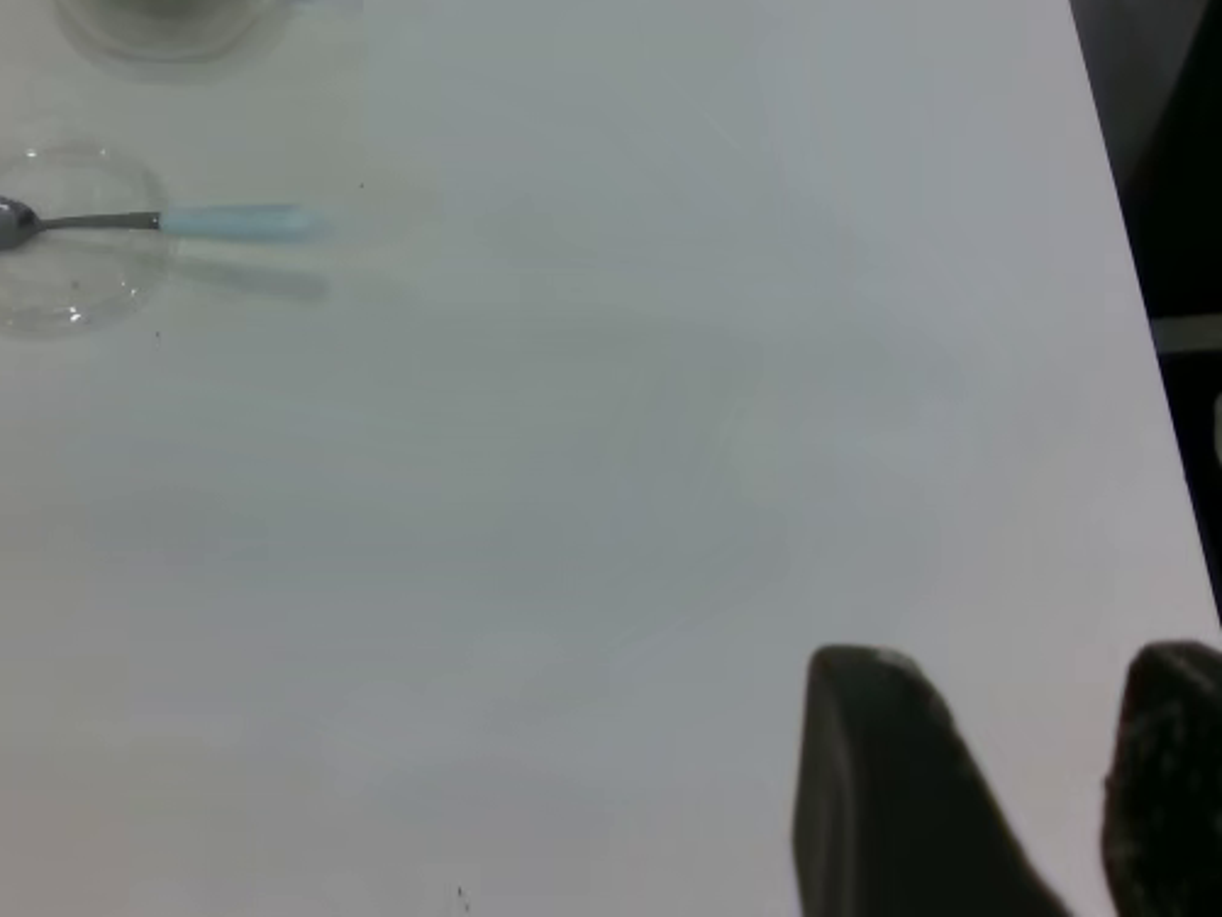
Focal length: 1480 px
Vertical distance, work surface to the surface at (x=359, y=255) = 0 cm
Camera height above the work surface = 46 cm
